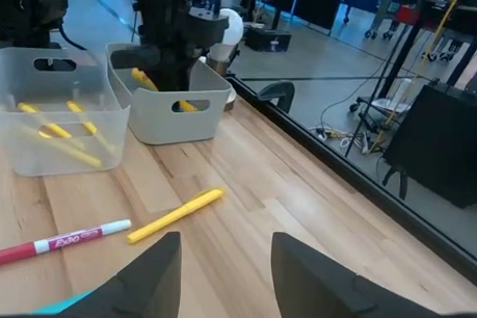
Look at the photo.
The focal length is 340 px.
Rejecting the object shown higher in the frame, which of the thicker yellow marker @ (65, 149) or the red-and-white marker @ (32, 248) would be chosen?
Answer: The red-and-white marker
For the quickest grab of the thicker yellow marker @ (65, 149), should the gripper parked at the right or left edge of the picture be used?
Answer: Left
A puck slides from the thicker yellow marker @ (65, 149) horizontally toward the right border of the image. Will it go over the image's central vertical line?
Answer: Yes
